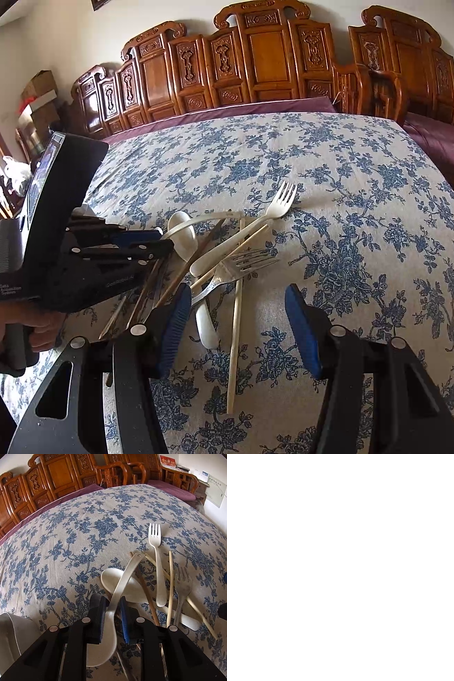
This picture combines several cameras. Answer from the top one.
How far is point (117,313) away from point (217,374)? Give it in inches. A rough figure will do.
About 5 inches.
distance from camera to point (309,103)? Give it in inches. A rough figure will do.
About 33 inches.
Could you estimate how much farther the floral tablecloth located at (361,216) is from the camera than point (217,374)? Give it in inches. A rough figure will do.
About 3 inches.
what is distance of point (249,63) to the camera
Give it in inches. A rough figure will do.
About 36 inches.
